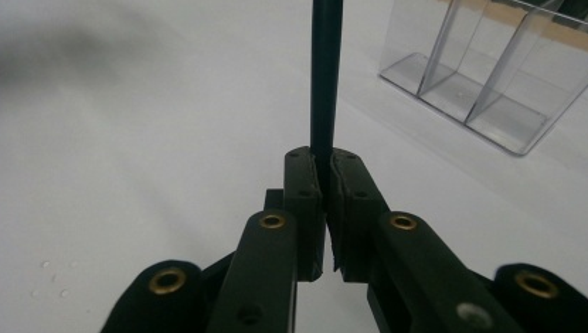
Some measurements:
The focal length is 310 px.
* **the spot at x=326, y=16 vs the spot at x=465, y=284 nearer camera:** the spot at x=465, y=284
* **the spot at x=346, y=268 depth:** 0.08 metres
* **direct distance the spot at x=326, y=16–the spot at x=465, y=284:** 0.06 metres
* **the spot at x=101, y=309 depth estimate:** 0.15 metres
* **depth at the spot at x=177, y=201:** 0.19 metres
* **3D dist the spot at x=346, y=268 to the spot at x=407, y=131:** 0.17 metres
